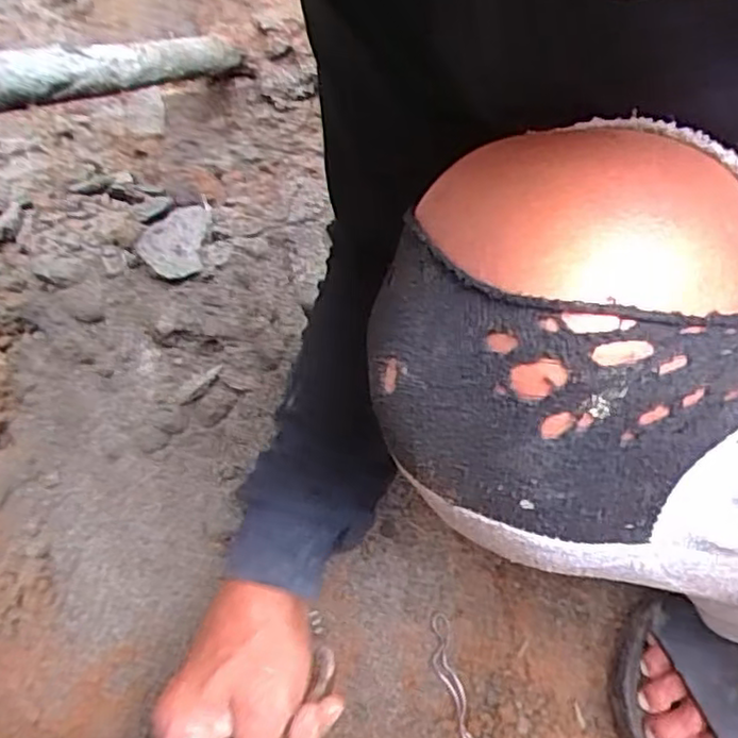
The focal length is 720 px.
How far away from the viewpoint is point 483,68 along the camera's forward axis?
0.251 meters

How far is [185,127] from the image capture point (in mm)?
639

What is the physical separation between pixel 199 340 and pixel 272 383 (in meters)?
0.068

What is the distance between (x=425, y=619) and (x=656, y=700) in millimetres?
155

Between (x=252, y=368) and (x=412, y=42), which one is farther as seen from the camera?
(x=252, y=368)

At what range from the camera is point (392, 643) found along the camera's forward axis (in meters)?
0.492

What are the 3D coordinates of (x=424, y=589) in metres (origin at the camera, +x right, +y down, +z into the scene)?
(0.039, 0.155, 0.504)

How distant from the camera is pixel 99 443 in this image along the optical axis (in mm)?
542

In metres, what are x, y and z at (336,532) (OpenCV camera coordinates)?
(-0.019, 0.093, 0.411)

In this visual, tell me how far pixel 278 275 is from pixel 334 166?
0.650 feet

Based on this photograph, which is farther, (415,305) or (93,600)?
(93,600)

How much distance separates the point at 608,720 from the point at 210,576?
29.0cm

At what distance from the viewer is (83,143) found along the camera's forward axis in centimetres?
61.8

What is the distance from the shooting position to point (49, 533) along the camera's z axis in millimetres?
515

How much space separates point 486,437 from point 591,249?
50 millimetres

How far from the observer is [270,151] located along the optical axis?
640 mm

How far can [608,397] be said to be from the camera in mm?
159

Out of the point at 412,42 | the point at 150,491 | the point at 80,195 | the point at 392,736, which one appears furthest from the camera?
the point at 80,195

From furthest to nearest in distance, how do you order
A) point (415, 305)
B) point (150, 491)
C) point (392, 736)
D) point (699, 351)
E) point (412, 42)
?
1. point (150, 491)
2. point (392, 736)
3. point (412, 42)
4. point (415, 305)
5. point (699, 351)

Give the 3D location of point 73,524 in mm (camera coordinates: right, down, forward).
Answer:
(-214, 113, 522)

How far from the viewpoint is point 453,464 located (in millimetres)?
184

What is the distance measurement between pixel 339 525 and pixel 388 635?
0.127 m

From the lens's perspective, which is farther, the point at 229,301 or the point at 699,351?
the point at 229,301
